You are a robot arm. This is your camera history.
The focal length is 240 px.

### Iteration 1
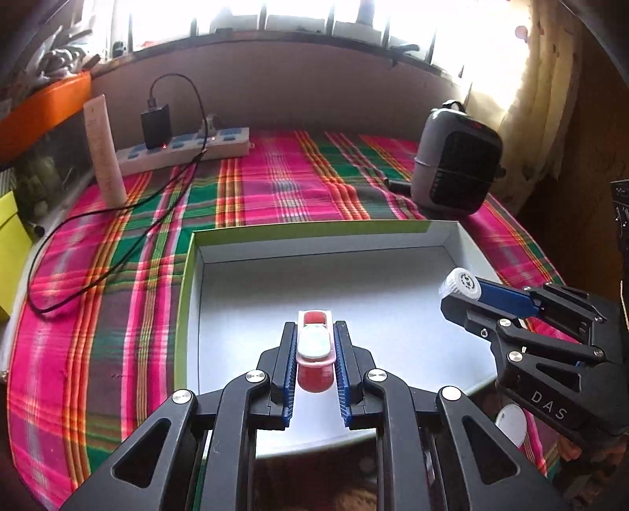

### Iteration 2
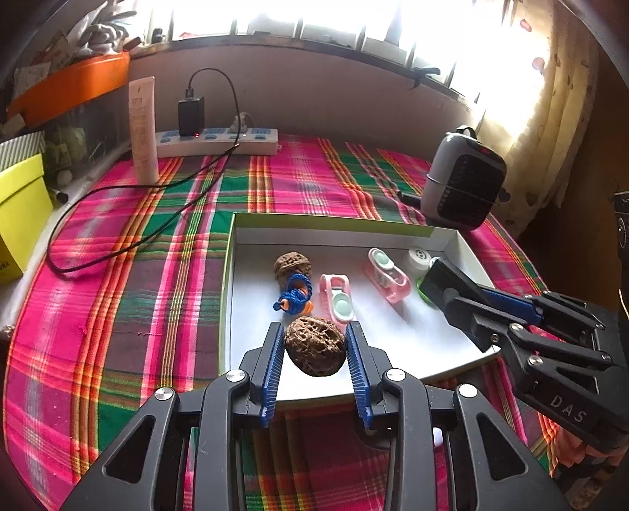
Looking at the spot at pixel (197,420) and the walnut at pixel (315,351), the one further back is the walnut at pixel (315,351).
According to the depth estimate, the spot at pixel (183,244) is 20.2 cm from the camera.
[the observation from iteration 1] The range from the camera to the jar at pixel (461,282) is 13.8 cm.
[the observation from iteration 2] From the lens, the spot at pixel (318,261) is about 21.6 cm away.
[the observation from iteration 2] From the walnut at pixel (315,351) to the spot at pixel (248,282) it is 10.5 cm.
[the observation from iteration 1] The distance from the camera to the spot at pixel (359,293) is 18.4 cm.
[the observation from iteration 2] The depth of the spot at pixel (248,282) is 18.8 cm.
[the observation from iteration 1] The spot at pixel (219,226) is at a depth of 21.7 cm.
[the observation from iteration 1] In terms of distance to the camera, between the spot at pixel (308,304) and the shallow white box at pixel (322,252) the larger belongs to the shallow white box at pixel (322,252).
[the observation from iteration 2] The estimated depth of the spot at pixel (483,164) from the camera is 23.7 cm.
